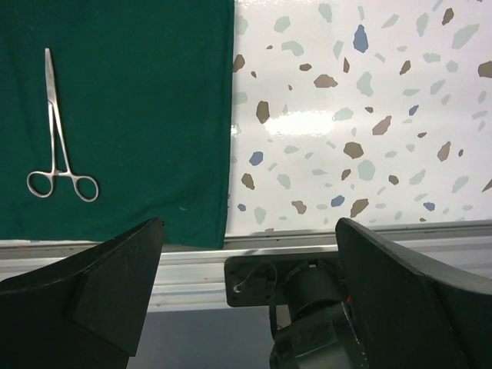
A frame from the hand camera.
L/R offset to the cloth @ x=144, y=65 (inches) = 3.6 to the left
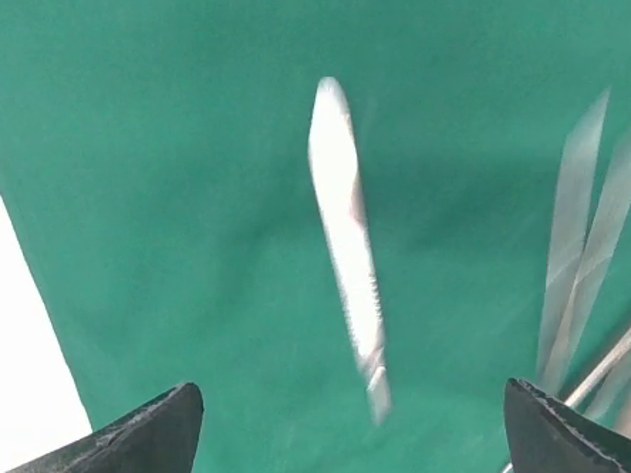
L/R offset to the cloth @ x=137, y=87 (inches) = 3.3 to the left
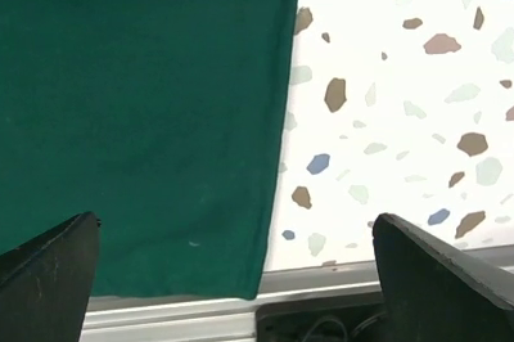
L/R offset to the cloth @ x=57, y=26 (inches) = 3.4 to the left
